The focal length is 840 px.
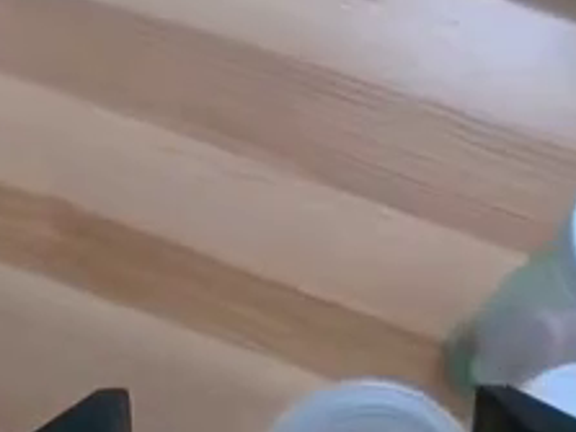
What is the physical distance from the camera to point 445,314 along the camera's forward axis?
0.183 m

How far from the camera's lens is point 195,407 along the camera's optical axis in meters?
0.164

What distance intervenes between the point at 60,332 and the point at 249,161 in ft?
0.189

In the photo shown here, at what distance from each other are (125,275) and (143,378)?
0.023m

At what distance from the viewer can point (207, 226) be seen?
18.2cm

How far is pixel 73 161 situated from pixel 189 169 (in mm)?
26

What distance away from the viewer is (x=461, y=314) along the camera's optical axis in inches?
7.22

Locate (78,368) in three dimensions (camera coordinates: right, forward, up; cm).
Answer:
(-4.2, 16.3, -3.1)

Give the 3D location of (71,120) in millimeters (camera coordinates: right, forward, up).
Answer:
(-49, 188, 21)

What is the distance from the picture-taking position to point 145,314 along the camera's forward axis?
17.1 cm

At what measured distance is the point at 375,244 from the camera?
187mm

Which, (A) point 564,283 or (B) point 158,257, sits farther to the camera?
(B) point 158,257

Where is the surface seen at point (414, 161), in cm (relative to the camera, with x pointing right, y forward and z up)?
(2.9, 19.9, 1.2)

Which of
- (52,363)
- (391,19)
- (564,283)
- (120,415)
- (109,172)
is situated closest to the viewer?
(120,415)

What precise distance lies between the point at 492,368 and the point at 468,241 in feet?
0.118

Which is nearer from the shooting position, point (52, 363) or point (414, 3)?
point (52, 363)

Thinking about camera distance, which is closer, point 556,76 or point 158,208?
point 158,208

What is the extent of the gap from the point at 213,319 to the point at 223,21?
0.077 m

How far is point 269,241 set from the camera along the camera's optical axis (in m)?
0.183

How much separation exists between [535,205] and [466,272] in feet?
0.086

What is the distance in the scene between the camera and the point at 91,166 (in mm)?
184

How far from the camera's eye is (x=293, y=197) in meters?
0.189

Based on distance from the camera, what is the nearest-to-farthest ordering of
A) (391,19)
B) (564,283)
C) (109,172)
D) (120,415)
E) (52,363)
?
(120,415)
(564,283)
(52,363)
(109,172)
(391,19)
